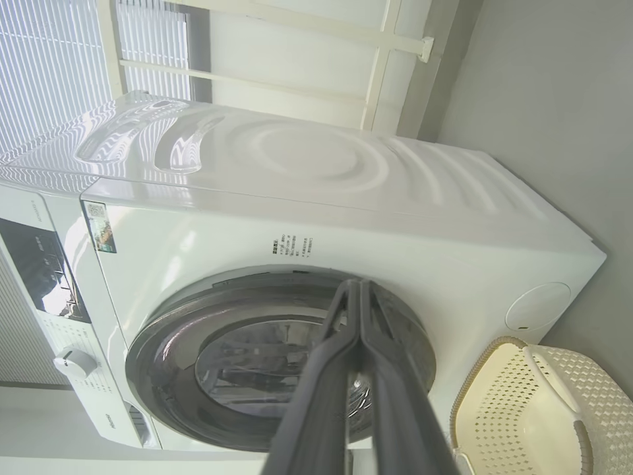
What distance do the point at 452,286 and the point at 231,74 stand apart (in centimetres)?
120.9

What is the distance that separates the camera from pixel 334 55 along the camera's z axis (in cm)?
126.1

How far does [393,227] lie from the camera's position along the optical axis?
1.432ft

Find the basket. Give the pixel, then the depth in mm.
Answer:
(588, 409), 359 mm

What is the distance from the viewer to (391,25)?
1196 mm

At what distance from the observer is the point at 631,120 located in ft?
1.468

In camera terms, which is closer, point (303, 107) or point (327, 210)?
point (327, 210)

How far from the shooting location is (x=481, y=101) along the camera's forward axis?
902 mm

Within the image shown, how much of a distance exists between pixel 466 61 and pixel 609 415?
104.7 cm

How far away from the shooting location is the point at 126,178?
17.59 inches

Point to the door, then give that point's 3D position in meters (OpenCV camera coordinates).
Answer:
[159,357], at (-0.225, 0.173, 0.474)

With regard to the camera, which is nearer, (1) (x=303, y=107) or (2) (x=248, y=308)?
(2) (x=248, y=308)

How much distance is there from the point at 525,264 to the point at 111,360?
66.3 centimetres

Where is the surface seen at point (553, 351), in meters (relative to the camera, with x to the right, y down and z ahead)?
(0.365, 0.176, 0.450)

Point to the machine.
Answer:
(325, 159)

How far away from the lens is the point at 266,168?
542mm

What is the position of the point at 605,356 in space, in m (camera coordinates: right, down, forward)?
(0.436, 0.178, 0.426)

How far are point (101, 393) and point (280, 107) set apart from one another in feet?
3.695

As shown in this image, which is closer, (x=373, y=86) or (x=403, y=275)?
(x=403, y=275)

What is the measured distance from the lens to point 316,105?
1353 millimetres
